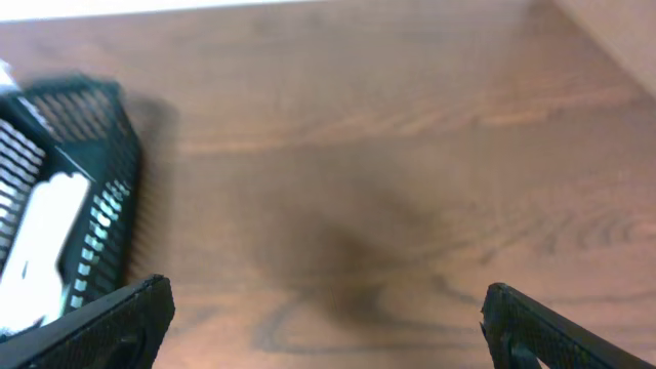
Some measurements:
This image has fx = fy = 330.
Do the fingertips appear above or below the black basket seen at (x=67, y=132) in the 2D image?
Below
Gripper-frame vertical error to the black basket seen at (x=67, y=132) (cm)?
Down 3.3 cm
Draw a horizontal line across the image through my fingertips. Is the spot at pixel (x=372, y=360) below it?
Yes
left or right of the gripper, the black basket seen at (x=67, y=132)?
Left
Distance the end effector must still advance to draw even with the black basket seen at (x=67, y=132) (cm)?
29.2 cm
